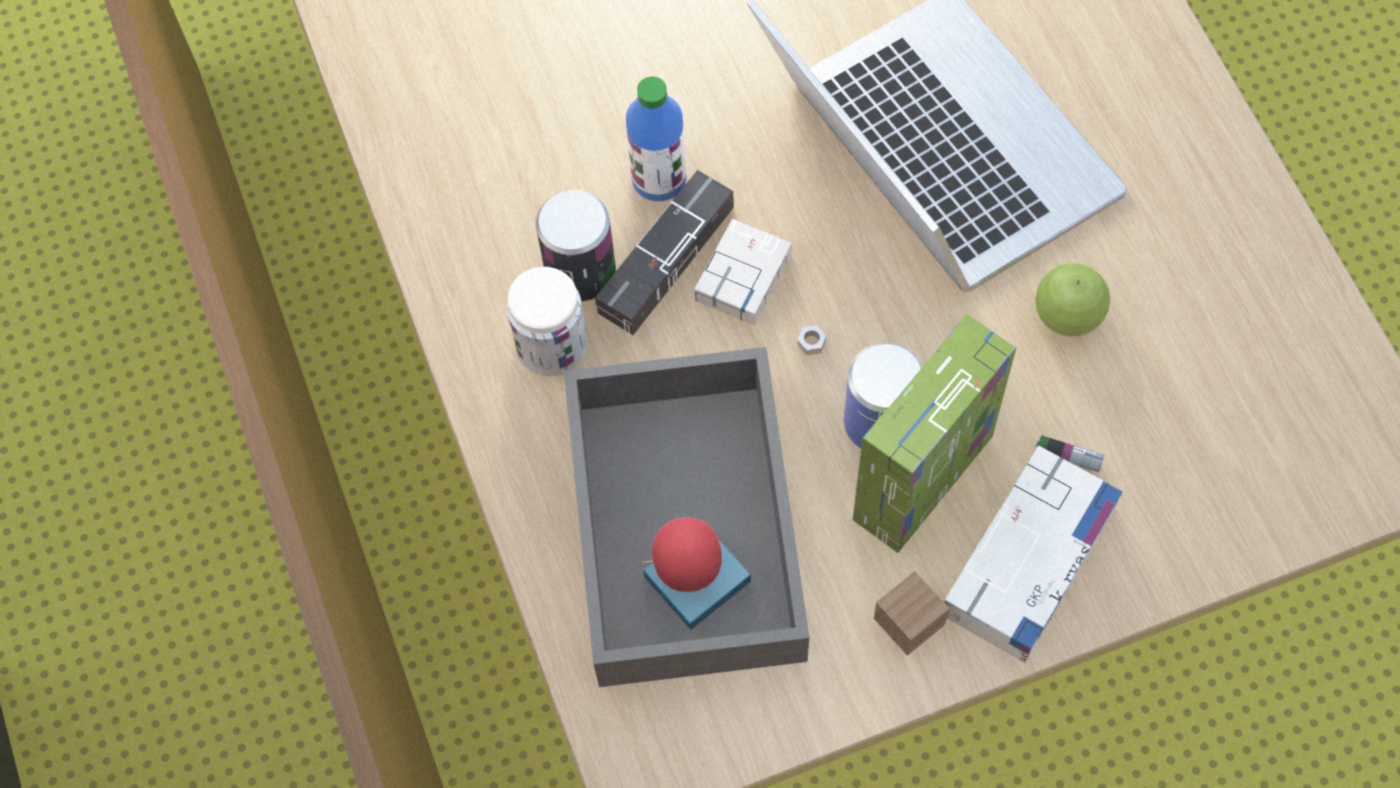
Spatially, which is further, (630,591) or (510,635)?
(510,635)

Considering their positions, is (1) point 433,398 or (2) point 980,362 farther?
(1) point 433,398

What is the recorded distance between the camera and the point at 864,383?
1942 millimetres

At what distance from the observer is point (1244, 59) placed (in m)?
3.03

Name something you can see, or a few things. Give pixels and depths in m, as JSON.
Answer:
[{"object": "can", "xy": [577, 240], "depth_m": 2.015}, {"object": "box", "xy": [743, 272], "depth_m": 2.089}]

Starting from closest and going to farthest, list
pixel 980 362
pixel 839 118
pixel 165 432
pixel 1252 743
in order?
pixel 980 362
pixel 839 118
pixel 1252 743
pixel 165 432

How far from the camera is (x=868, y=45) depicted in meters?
2.22

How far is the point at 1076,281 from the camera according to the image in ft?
6.66

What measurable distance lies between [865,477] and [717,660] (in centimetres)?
22.0

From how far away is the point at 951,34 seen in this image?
222.3cm

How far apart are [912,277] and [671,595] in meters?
0.43

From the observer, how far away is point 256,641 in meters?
2.69

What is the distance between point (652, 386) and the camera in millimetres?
2025

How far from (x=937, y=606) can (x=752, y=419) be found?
0.28 meters

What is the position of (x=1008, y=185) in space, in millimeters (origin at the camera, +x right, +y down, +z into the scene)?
(324, -219, 2142)

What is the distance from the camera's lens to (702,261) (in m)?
2.13

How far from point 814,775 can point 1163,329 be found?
824mm

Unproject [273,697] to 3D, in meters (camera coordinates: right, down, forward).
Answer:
(-0.556, 0.395, 2.658)
